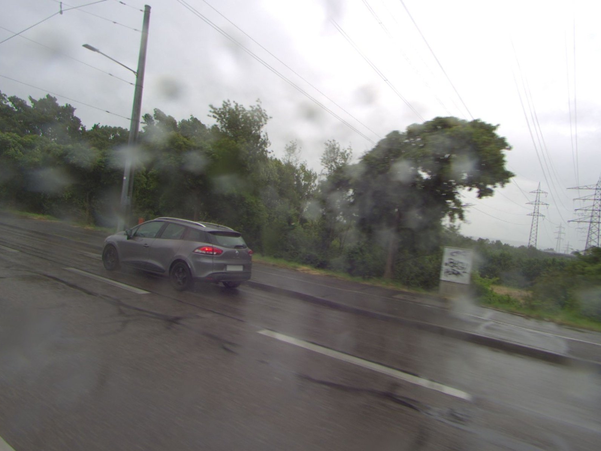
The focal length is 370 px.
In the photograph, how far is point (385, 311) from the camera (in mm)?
7899

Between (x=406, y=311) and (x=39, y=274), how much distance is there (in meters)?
7.73

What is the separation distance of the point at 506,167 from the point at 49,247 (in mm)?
14182

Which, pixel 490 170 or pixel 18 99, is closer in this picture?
pixel 490 170

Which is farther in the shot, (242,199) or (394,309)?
(242,199)

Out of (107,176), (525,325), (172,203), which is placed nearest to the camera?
(525,325)

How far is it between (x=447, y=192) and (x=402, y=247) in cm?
300

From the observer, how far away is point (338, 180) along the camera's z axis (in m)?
12.3

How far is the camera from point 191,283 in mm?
7621

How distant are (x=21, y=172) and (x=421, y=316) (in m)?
28.8

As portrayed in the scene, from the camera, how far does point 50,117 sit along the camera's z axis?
41902 millimetres

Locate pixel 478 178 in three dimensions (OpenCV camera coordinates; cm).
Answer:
(448, -113, 915)

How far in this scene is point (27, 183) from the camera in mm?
26687

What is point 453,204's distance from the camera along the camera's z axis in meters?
11.6

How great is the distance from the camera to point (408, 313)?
313 inches

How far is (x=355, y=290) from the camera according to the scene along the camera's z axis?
397 inches

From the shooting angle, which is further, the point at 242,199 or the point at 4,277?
the point at 242,199

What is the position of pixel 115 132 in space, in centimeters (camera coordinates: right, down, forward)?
(-2563, -1232, 5292)

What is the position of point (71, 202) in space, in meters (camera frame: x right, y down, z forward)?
(-22.07, -2.16, 36.89)

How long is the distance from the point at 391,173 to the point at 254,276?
203 inches

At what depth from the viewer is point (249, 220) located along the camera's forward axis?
17411 mm

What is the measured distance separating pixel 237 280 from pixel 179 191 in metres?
10.8

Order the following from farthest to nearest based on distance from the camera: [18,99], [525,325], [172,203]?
1. [18,99]
2. [172,203]
3. [525,325]
